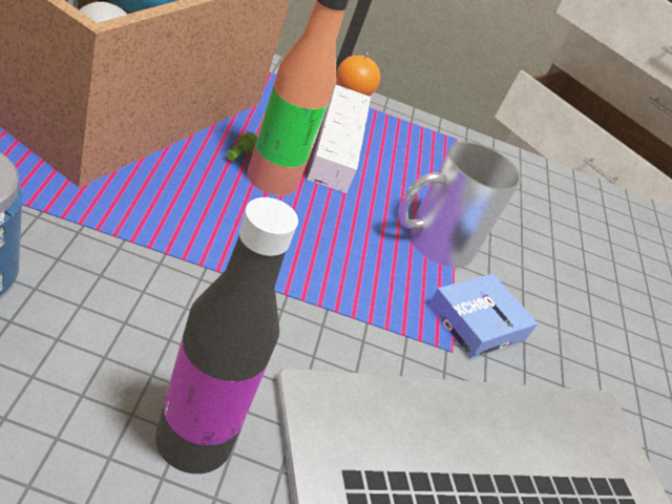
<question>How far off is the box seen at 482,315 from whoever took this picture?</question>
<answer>The range from the camera to the box seen at 482,315 is 723 mm.</answer>
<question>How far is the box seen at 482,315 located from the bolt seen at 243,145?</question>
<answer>Between the box seen at 482,315 and the bolt seen at 243,145, the distance is 324 mm.</answer>
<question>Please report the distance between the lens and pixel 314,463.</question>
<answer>The distance from the camera to pixel 314,463 comes out to 559 mm.</answer>
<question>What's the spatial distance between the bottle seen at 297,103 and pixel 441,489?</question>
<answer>As the crow flies, the bottle seen at 297,103 to pixel 441,489 is 385 mm.</answer>
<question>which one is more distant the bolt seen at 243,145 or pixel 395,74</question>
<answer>Comparing the bolt seen at 243,145 with pixel 395,74, the object at greater depth is pixel 395,74.</answer>
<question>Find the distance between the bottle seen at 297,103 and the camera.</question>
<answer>Looking through the camera, the bottle seen at 297,103 is about 725 mm away.</answer>
